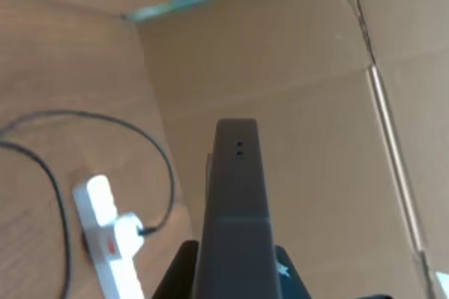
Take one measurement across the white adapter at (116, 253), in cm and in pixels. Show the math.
Real span ≈ 6.3 cm
Edges: (93, 261), (142, 245)
Span in the image = √((142 - 93)² + (261 - 245)²) = 52 px
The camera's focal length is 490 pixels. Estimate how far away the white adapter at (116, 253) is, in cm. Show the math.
Depth = focal length · real span / span in the image = 490 · 6.3 / 52 = 59.4 cm
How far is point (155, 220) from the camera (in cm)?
84.9
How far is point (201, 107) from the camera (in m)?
1.001
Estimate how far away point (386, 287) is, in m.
0.968
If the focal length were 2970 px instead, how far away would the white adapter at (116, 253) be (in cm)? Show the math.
Depth = focal length · real span / span in the image = 2970 · 6.3 / 52 = 359.8 cm
